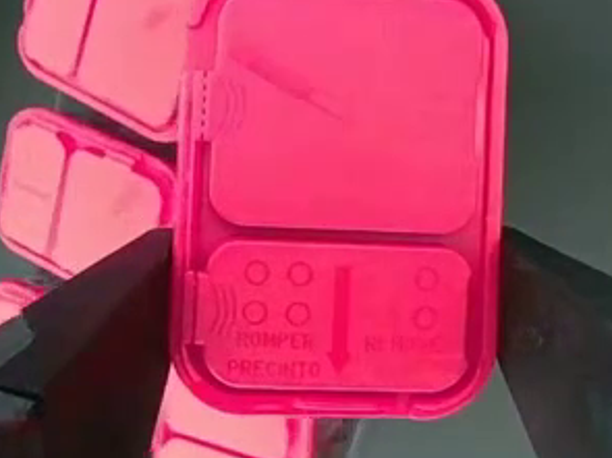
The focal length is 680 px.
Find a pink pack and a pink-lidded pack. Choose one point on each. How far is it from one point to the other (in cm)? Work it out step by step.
Pink pack: pixel (84, 187), depth ≈ 19.2 cm
Pink-lidded pack: pixel (343, 104), depth ≈ 9.3 cm
Gap in the image plane ≈ 6.8 cm
Depth gap = 19.2 - 9.3 = 9.9 cm
Distance = √(gap in the image plane² + depth gap²) = √(6.8² + 9.9²) = 12.0 cm
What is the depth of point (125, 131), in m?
0.192
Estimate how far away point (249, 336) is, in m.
0.091
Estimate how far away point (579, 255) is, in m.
0.220
